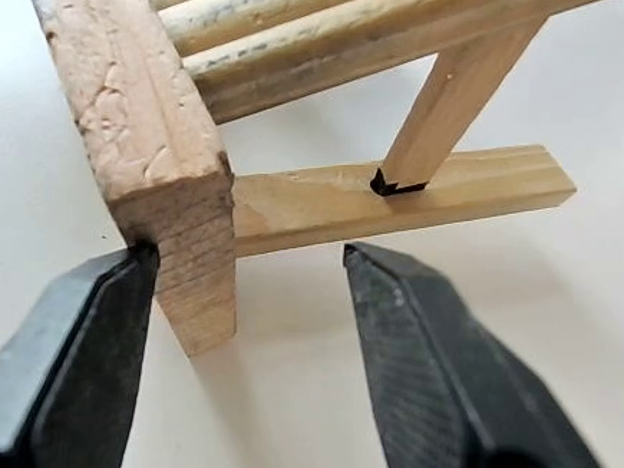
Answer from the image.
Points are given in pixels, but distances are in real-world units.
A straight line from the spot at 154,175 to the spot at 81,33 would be 3.6 cm long.
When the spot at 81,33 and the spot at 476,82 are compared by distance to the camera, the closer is the spot at 81,33.
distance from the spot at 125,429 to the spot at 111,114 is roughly 5.8 cm
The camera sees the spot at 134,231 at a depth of 8.2 cm.
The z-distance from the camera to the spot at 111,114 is 7.6 cm.
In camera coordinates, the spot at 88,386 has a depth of 6.2 cm.
